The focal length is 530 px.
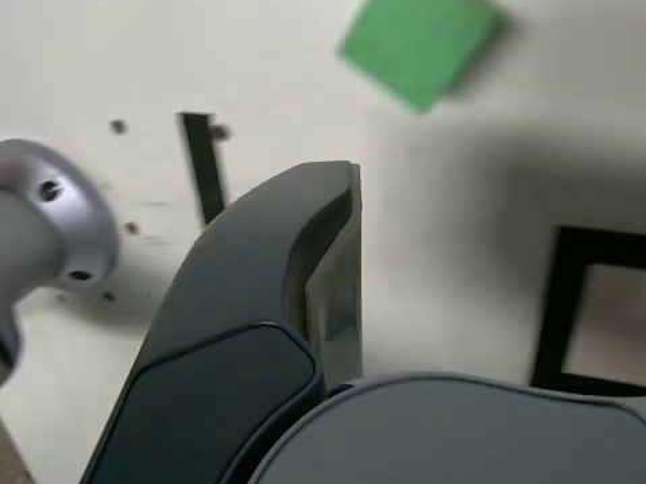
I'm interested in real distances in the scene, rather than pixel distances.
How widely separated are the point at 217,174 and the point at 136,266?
0.343ft

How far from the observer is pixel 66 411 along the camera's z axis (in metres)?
0.492

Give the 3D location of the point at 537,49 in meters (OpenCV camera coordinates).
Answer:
(0.084, -0.076, 0.202)

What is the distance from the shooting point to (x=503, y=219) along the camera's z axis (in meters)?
0.245

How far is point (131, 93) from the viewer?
0.921 ft

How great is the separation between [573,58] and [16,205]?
0.303 m

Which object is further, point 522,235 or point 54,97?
point 54,97

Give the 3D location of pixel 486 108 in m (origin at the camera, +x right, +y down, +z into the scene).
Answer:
(0.070, -0.057, 0.221)

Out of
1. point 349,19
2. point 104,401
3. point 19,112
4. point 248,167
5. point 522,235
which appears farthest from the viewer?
point 104,401

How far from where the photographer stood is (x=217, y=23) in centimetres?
24.3

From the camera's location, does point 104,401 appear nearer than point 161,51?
No

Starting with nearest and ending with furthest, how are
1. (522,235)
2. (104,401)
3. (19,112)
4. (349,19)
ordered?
(349,19) → (522,235) → (19,112) → (104,401)

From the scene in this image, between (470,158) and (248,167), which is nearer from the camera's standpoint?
(470,158)

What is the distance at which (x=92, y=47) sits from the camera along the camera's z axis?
0.899 feet

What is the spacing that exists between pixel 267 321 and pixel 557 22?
18.0 centimetres

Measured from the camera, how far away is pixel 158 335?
7.8 cm

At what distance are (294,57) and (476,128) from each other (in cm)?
8.8

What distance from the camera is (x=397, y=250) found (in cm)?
27.5

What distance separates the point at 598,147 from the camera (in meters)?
0.213

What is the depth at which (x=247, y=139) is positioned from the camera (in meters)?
0.270

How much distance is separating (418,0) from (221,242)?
0.126 m

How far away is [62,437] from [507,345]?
44.9 centimetres

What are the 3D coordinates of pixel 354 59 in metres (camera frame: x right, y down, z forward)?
(0.012, -0.068, 0.194)
